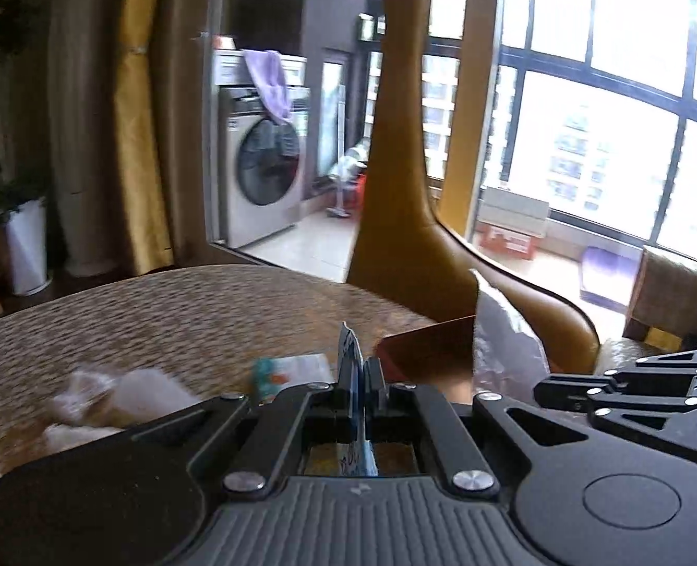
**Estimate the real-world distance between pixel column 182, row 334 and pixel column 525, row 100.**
The real-world distance between pixel column 182, row 334 and pixel column 525, row 100 is approximately 233.1 cm.

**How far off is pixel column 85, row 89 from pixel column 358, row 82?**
The real-world distance between pixel column 358, row 82 and pixel column 85, row 89 is approximately 184.7 cm.

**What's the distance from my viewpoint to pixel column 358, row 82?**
The distance between the lens and pixel column 358, row 82 is 247.2 cm.

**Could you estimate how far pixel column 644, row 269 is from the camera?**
Pixel column 644, row 269 is at a depth of 61.6 cm.

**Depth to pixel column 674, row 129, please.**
Measured from the camera, pixel column 674, row 129 is 157.4 cm away.

